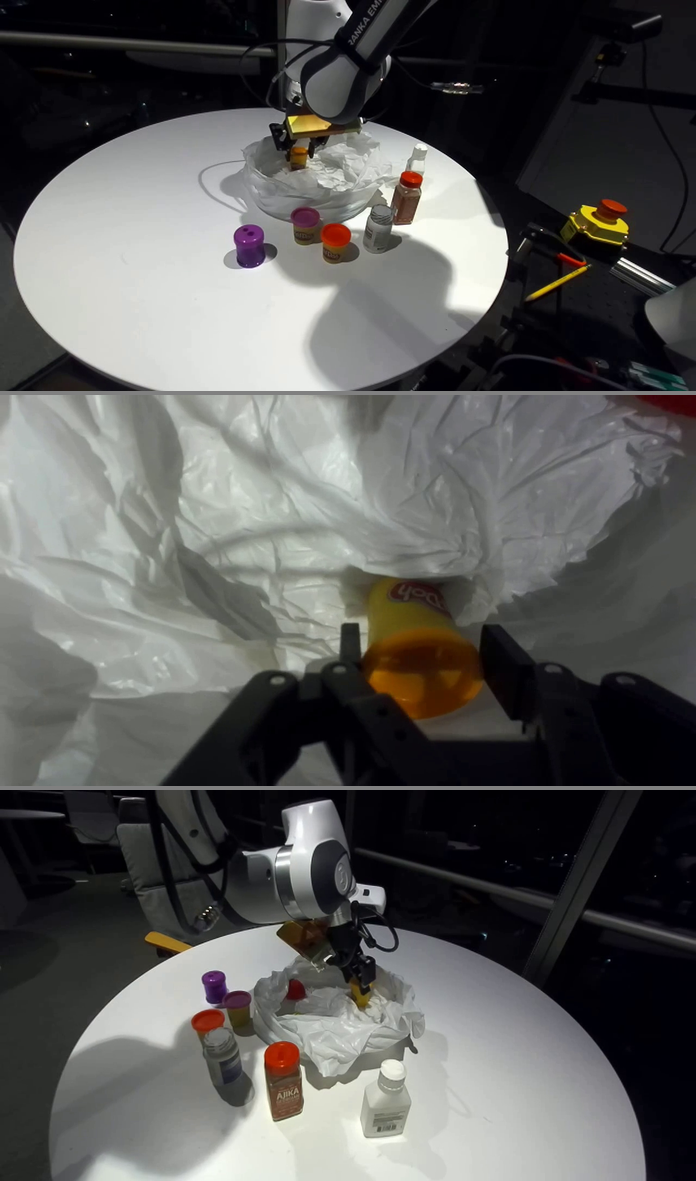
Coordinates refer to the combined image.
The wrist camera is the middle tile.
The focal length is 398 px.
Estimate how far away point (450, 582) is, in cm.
19.3
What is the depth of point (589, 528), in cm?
17.9
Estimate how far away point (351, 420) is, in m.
0.153
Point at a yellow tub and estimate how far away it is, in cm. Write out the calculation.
Position in the image: (405, 614)
Edges: (372, 585), (451, 712)
Apparent size = √((451 − 372)² + (712 − 585)²) = 150 px
Physical size ≈ 6.9 cm
Distance from the camera = focal length × physical size ÷ apparent size = 398 × 6.9 ÷ 150 = 18.3 cm
